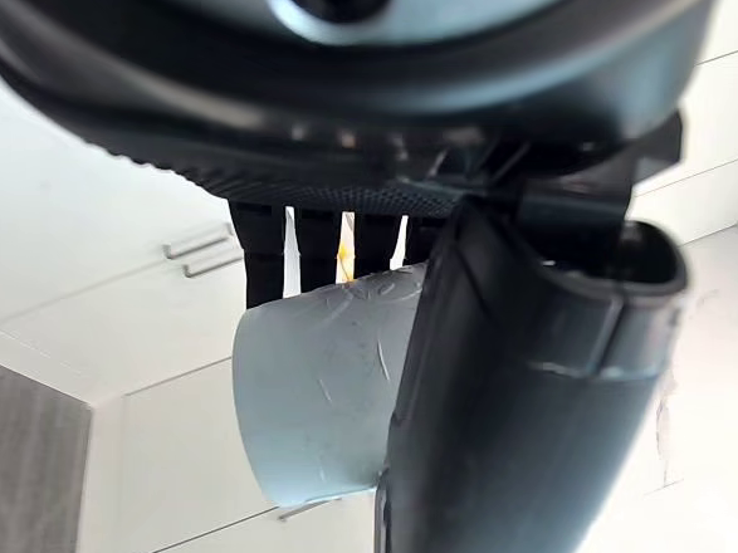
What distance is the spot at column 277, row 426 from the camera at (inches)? Around 3.9 inches.
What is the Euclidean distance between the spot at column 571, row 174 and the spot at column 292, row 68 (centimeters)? Around 3.8 centimeters.
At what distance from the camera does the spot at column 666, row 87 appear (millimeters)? Around 47 millimeters.
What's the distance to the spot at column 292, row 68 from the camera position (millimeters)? Around 41 millimeters.
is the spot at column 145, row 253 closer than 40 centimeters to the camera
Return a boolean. False
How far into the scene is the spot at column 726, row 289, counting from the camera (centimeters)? Around 102.9 centimeters.
